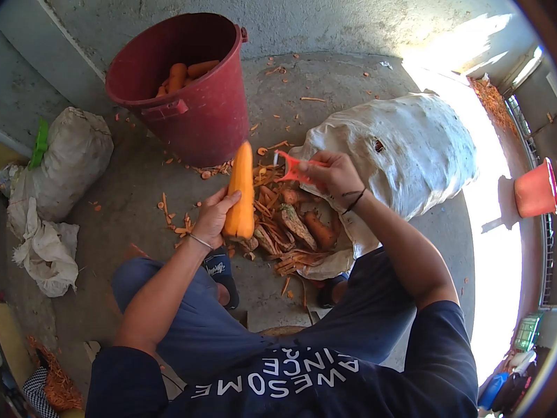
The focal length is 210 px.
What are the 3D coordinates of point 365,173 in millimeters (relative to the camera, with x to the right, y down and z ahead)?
(284, -115, 648)

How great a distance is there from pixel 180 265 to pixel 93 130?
82.5 centimetres

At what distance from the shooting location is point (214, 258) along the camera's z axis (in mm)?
766

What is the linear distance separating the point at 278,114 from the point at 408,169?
626 mm

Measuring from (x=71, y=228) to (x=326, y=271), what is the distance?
1.267 meters

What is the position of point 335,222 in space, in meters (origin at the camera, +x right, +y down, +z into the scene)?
(0.228, 0.054, 0.831)

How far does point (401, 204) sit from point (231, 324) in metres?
0.605

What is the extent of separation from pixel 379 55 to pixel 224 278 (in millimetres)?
1631

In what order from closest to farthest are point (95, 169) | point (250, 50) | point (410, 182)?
1. point (410, 182)
2. point (95, 169)
3. point (250, 50)

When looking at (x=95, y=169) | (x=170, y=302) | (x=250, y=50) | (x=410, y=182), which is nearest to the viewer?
(x=170, y=302)

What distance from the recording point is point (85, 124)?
54.7 centimetres

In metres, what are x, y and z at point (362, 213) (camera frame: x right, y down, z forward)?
(0.151, 0.007, 0.365)

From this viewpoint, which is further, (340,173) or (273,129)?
(273,129)

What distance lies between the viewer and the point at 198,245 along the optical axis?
0.367 m

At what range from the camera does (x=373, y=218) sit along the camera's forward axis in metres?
0.354

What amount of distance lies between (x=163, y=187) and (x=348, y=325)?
0.880 meters

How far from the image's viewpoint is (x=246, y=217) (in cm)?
41.4

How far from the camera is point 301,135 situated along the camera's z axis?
91.5cm

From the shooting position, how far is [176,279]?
1.084ft

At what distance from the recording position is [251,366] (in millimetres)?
266

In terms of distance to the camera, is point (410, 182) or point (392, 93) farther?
point (392, 93)

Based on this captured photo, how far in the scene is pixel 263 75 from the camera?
39.24 inches
